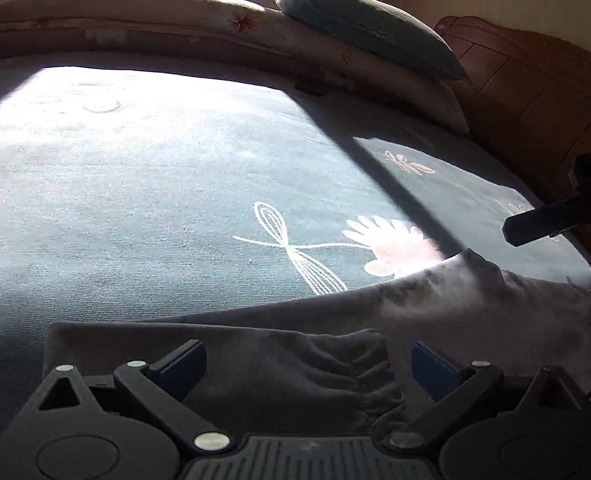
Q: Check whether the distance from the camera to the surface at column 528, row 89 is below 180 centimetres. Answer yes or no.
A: Yes.
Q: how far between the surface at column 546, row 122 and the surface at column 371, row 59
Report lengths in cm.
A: 68.3 centimetres.
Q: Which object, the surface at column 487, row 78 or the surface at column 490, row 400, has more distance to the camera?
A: The surface at column 487, row 78.
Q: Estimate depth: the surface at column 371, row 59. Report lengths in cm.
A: 89.8 centimetres.
